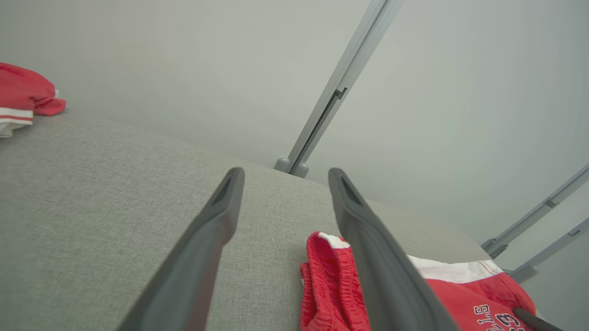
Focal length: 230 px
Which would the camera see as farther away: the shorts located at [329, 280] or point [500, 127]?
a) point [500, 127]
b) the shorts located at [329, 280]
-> a
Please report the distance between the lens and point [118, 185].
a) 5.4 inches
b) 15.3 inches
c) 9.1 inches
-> c
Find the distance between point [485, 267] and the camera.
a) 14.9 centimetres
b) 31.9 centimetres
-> b
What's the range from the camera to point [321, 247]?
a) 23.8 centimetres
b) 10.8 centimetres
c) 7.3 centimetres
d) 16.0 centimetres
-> a
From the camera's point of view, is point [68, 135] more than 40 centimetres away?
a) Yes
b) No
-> b
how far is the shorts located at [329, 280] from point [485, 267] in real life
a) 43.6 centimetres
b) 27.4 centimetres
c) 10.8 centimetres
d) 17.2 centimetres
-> b
